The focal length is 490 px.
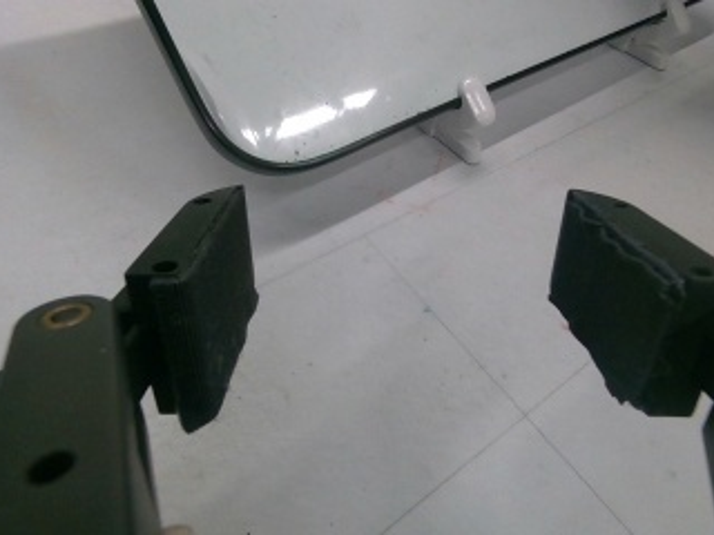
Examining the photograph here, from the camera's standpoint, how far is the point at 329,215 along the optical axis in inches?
8.23

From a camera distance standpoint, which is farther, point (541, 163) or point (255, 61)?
point (541, 163)

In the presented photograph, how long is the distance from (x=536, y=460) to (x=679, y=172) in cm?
18.0

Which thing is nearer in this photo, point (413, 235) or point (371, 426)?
point (371, 426)

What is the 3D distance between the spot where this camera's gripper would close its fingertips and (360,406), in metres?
0.072

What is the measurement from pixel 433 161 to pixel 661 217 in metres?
0.110

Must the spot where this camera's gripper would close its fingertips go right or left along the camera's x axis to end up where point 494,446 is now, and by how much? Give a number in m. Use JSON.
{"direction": "right", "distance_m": 0.035}

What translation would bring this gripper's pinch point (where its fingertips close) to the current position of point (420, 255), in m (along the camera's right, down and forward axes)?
(0.017, -0.001, 0.091)

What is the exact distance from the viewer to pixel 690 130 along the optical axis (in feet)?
0.871

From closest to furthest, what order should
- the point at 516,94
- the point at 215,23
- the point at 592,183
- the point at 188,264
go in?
the point at 188,264 < the point at 215,23 < the point at 592,183 < the point at 516,94

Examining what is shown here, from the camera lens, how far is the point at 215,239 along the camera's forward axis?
0.091 metres

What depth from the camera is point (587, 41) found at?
25.1 centimetres

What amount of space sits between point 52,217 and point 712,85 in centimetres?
37.5

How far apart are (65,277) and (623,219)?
183 mm

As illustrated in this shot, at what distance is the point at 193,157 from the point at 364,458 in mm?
155

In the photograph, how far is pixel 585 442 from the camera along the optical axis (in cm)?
15.4

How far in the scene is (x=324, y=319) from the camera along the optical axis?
0.177 meters

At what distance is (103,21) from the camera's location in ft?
0.958

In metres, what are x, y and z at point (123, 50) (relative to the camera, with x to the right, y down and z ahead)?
(-0.130, -0.122, 0.275)

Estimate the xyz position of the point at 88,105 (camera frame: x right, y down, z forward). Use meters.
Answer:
(-0.132, -0.080, 0.243)

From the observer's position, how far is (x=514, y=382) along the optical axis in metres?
0.166

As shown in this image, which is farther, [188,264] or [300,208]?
[300,208]

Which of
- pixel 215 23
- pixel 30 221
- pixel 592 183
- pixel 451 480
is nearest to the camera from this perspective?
pixel 451 480

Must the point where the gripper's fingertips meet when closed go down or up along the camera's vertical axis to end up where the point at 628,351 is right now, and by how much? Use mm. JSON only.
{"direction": "down", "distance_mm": 20}

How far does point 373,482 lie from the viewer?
14.4 centimetres

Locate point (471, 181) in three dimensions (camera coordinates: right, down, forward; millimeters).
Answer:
(55, -41, 228)

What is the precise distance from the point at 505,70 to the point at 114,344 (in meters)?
0.213
